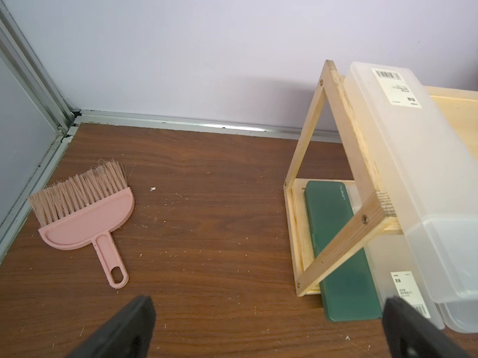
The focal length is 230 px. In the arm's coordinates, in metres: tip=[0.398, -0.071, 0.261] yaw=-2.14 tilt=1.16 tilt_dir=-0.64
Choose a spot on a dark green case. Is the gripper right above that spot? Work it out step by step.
Dark green case: at (349, 295)
Going straight down, the gripper lands at: (234, 344)
Error right in the image ≈ 0.142 m
Error up in the image ≈ 0.048 m
Image right, in the arm's axes = (cos(yaw), sin(yaw)) = (cos(-2.14), sin(-2.14)) = (-0.539, -0.842)
Image up, in the arm's axes = (-sin(yaw), cos(yaw)) = (0.842, -0.539)
Move = error right * image right + error up * image up = 0.142 * (-0.539, -0.842) + 0.048 * (0.842, -0.539) = (-0.036, -0.145) m
Goal = tip + move = (0.398, -0.071) + (-0.036, -0.145) = (0.362, -0.216) m
Length of the move = sqrt((-0.036)^2 + (-0.145)^2) = 0.149 m
Lined up (within 0.02 m)? 0.149 >= 0.02, so no
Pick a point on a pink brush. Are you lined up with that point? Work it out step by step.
Pink brush: at (84, 207)
Going straight down, the gripper lands at: (234, 344)
Error right in the image ≈ -0.243 m
Error up in the image ≈ 0.155 m
Image right, in the arm's axes = (cos(yaw), sin(yaw)) = (cos(-2.14), sin(-2.14)) = (-0.539, -0.842)
Image up, in the arm's axes = (-sin(yaw), cos(yaw)) = (0.842, -0.539)
Move = error right * image right + error up * image up = -0.243 * (-0.539, -0.842) + 0.155 * (0.842, -0.539) = (0.261, 0.121) m
Goal = tip + move = (0.398, -0.071) + (0.261, 0.121) = (0.659, 0.050) m
Length of the move = sqrt(0.261^2 + 0.121^2) = 0.288 m
Lined up (within 0.02 m)? 0.288 >= 0.02, so no
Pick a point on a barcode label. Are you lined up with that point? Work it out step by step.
Barcode label: at (403, 279)
Going straight down, the gripper lands at: (234, 344)
Error right in the image ≈ 0.225 m
Error up in the image ≈ 0.069 m
Image right, in the arm's axes = (cos(yaw), sin(yaw)) = (cos(-2.14), sin(-2.14)) = (-0.539, -0.842)
Image up, in the arm's axes = (-sin(yaw), cos(yaw)) = (0.842, -0.539)
Move = error right * image right + error up * image up = 0.225 * (-0.539, -0.842) + 0.069 * (0.842, -0.539) = (-0.063, -0.227) m
Goal = tip + move = (0.398, -0.071) + (-0.063, -0.227) = (0.335, -0.298) m
Length of the move = sqrt((-0.063)^2 + (-0.227)^2) = 0.236 m
Lined up (within 0.02 m)? 0.236 >= 0.02, so no
